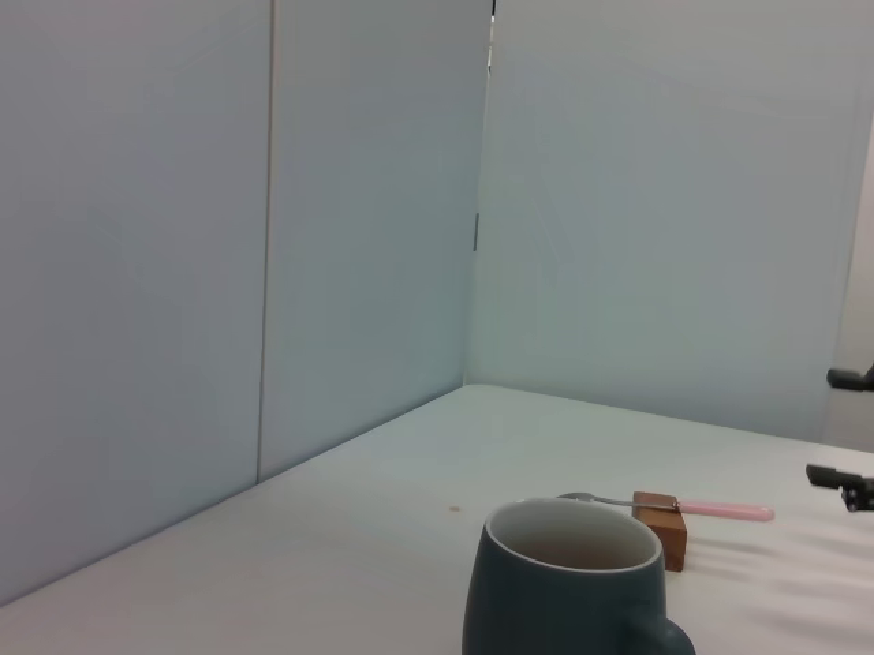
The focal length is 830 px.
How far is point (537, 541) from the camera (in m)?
0.407
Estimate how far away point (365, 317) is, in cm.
77.6
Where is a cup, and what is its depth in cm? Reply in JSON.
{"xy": [568, 572], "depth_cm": 34.4}
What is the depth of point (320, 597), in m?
0.490
